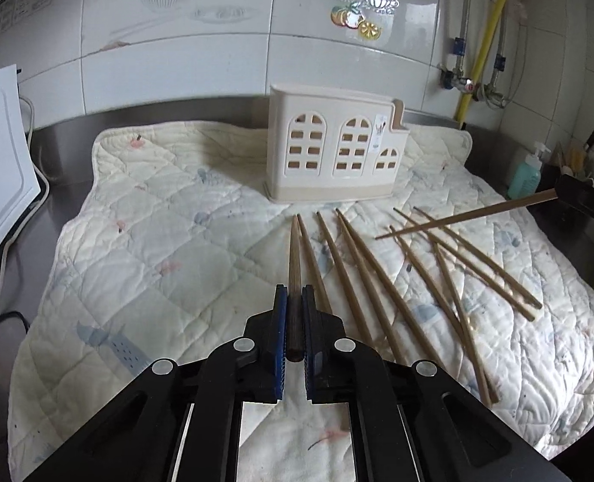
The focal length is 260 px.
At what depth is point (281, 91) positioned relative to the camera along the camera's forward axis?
0.820 feet

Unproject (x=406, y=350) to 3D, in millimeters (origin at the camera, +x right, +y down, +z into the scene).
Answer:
(88, 90, 189)

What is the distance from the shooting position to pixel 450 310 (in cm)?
21.8

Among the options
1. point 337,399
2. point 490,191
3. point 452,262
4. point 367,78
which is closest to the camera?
point 337,399

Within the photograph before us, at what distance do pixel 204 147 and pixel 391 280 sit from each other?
337 millimetres

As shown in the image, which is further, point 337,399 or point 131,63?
point 131,63

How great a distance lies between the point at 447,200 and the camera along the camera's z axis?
0.40m

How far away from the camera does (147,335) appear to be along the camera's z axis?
17.4cm

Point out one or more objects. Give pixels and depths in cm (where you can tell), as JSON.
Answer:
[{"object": "dark chopstick", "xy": [293, 257]}, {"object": "loose chopsticks", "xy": [362, 274], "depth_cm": 24.9}, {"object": "steel desk", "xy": [62, 154]}, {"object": "quilt", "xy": [156, 248], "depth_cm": 24.9}]

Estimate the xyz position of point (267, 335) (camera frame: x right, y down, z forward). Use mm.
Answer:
(-10, 33, 87)

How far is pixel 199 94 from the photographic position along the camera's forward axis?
0.36 m

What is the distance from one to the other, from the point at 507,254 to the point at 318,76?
1.382 feet

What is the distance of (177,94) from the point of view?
35.4 cm

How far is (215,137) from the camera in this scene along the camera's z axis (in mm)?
383

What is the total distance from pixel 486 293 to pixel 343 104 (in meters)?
0.27

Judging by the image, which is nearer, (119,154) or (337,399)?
(337,399)

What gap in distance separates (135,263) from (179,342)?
104mm

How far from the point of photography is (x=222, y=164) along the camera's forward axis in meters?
0.40
